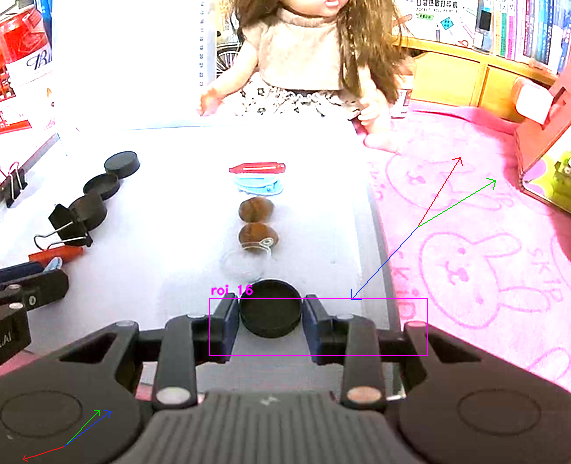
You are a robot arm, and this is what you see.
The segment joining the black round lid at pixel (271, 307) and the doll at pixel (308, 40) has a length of twenty-five centimetres.
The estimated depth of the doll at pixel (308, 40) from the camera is twenty-seven centimetres.
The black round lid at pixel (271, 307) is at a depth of seventeen centimetres.
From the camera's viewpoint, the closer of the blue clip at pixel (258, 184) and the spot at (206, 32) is the blue clip at pixel (258, 184).
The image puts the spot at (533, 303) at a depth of seventeen centimetres.
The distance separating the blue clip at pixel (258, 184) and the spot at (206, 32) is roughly nineteen centimetres.
